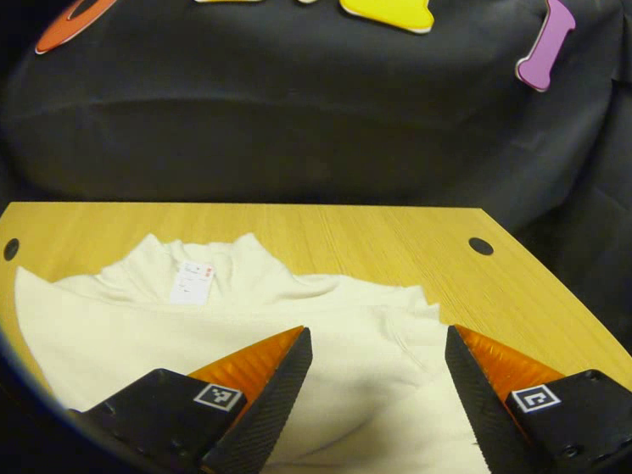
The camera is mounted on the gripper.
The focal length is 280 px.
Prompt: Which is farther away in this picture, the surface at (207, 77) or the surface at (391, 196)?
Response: The surface at (391, 196).

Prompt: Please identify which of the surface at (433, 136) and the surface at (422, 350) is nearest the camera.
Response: The surface at (422, 350).

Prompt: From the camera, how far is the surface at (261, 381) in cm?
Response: 9.4 centimetres.

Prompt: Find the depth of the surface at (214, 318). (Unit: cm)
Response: 24.1 centimetres.

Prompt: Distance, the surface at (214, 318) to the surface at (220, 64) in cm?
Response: 32.4 centimetres.

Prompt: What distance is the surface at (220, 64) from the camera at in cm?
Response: 26.1 centimetres.

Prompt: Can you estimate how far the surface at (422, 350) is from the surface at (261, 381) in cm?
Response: 20.8 centimetres.

